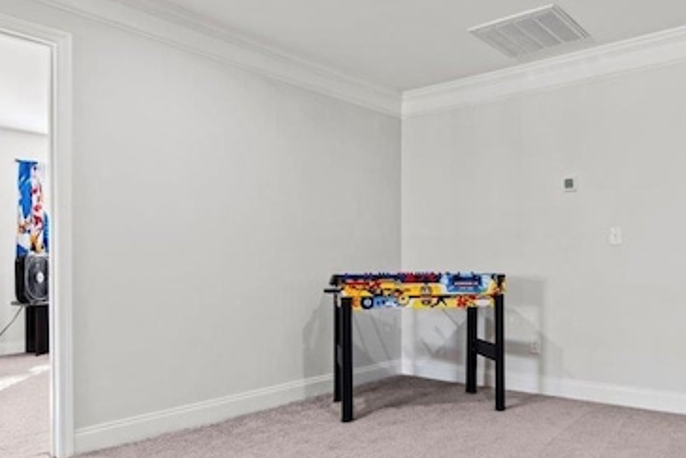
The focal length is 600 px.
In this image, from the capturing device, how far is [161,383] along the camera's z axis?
3.48 m

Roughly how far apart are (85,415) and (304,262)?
1642 millimetres

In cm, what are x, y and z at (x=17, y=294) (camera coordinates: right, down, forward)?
(-342, 72, 701)

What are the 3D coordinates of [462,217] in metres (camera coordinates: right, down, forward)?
(0.96, -0.09, 4.64)

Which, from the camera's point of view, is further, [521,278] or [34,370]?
[34,370]

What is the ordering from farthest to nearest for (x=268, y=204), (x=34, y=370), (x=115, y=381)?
(x=34, y=370) → (x=268, y=204) → (x=115, y=381)

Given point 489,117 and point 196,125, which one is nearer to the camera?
point 196,125

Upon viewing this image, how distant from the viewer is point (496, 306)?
12.4ft

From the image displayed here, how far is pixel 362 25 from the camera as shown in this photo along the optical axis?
12.0 feet

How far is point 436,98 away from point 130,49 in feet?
7.61

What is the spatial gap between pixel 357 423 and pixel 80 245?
176 centimetres

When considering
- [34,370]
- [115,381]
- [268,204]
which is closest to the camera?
[115,381]

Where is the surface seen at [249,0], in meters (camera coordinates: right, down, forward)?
(-0.48, -1.23, 3.41)

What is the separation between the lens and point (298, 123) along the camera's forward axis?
4298mm

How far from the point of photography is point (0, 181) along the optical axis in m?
7.07

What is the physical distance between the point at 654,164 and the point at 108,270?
10.7 feet

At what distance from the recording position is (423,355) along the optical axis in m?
4.87

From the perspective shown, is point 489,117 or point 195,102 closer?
point 195,102

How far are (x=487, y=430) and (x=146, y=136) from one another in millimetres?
2490

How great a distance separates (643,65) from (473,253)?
1800mm

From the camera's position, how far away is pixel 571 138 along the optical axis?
4.00 m

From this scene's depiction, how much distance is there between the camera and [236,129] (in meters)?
3.92

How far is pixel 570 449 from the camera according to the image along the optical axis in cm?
282
